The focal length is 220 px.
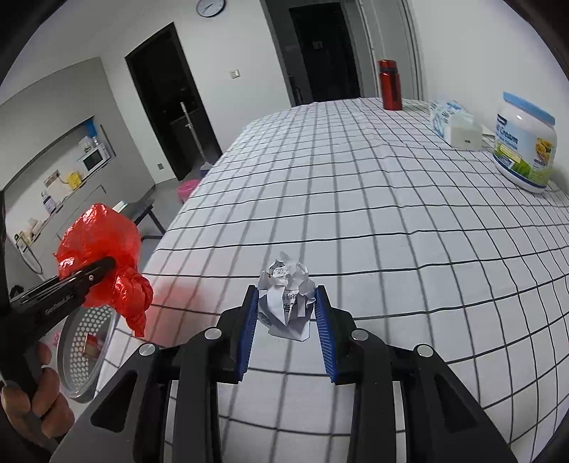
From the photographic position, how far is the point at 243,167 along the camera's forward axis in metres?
0.443

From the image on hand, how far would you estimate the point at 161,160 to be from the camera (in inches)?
98.25

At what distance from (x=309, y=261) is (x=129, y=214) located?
5.429 feet

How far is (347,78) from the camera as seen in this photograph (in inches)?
103.33

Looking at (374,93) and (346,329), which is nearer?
(346,329)

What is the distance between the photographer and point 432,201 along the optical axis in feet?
0.774

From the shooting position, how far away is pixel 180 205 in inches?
84.11

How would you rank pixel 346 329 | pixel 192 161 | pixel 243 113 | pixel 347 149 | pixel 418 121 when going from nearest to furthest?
pixel 346 329, pixel 347 149, pixel 418 121, pixel 243 113, pixel 192 161

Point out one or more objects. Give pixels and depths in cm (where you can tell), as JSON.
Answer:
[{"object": "red flask", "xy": [390, 85], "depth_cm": 51.7}, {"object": "grey perforated laundry-style basket", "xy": [84, 349]}, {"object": "bag", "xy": [101, 246], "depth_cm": 15.2}, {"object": "tabletop", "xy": [373, 199], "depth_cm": 26.3}]

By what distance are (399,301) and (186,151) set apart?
3330 mm

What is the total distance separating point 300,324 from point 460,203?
26.7cm

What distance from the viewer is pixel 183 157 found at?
271.3cm

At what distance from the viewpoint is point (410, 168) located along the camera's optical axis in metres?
0.299

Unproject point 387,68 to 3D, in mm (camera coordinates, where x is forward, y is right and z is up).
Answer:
(482, 328, 566)

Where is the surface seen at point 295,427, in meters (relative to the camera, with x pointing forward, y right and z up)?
(0.114, 0.007, -0.130)

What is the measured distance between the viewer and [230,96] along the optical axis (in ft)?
6.044

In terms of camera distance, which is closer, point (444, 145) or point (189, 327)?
point (189, 327)

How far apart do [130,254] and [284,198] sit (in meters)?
0.218
